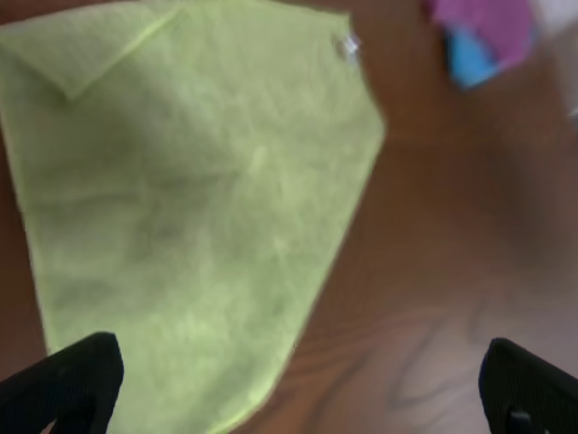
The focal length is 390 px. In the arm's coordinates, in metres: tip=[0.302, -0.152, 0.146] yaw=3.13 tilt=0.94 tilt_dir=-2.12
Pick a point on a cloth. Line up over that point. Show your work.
Cloth: at (192, 124)
Going straight down, the gripper lands at: (135, 346)
Gap right in the image: about 0.015 m
Gap up in the image: about 0.140 m
Image right, in the arm's axes = (cos(yaw), sin(yaw)) = (cos(3.13), sin(3.13)) = (-1.000, 0.012)
Image up, in the arm's axes = (-sin(yaw), cos(yaw)) = (-0.012, -1.000)
Move = gap right * image right + gap up * image up = 0.015 * (-1.000, 0.012) + 0.140 * (-0.012, -1.000) = (-0.017, -0.140) m
Goal = tip + move = (0.302, -0.152) + (-0.017, -0.140) = (0.285, -0.292) m
Distance to move = sqrt((-0.017)^2 + (-0.140)^2) = 0.141 m
Lined up before moving (within 0.02 m)? 0.141 >= 0.02, so no
